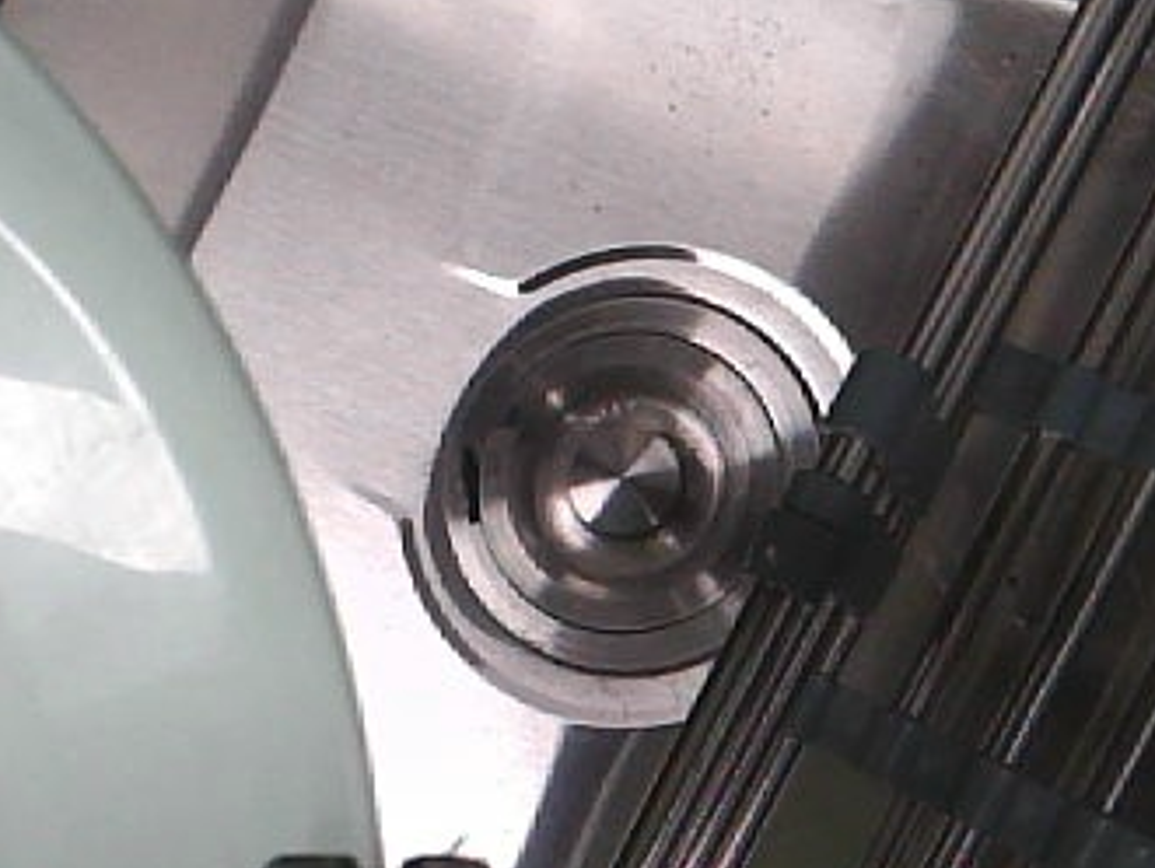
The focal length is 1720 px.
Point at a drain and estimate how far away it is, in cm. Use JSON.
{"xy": [621, 439], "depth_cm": 50.0}
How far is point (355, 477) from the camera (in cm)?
52.9
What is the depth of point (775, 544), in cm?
28.1
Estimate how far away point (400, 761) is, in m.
0.51
